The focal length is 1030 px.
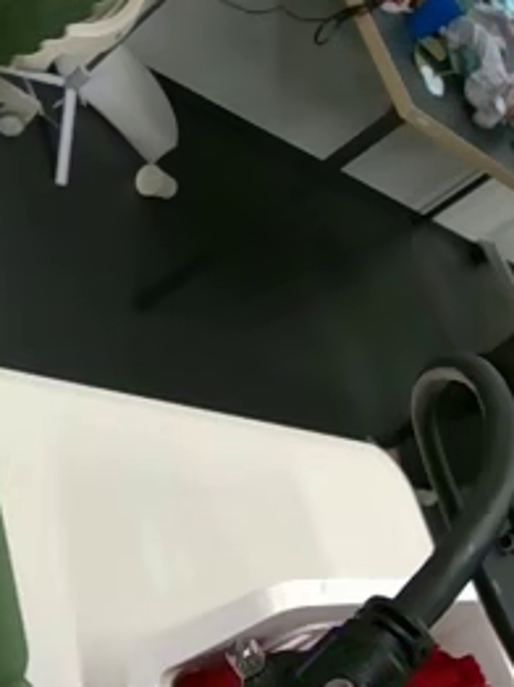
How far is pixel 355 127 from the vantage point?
316.2 centimetres

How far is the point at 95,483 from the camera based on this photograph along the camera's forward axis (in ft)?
2.235

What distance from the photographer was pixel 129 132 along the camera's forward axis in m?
2.472

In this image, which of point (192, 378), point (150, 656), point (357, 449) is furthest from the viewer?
point (192, 378)

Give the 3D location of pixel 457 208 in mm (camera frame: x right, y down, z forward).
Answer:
(730, -501, 3778)

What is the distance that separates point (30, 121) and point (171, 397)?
0.676m

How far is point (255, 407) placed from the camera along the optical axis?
2299mm

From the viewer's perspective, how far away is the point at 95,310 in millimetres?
2037

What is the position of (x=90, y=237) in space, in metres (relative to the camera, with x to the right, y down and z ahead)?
(-0.351, -0.226, 2.144)

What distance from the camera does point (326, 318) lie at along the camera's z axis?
2.792 metres

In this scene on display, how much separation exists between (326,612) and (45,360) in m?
1.315

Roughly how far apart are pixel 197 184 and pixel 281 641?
6.866 ft

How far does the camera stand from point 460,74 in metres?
2.108

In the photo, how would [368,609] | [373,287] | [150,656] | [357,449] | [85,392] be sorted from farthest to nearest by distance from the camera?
[373,287], [357,449], [85,392], [150,656], [368,609]

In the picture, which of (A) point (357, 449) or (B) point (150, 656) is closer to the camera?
(B) point (150, 656)

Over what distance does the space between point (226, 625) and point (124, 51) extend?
220.2 centimetres

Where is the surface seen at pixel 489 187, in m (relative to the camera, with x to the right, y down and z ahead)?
(0.831, -0.568, 3.710)

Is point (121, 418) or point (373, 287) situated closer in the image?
point (121, 418)

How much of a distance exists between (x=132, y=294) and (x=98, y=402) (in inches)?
57.09

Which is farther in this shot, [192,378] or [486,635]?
[192,378]

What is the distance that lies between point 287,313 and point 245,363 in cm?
31.2

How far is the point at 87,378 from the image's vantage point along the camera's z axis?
191.4 centimetres

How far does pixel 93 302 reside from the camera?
204.4 cm
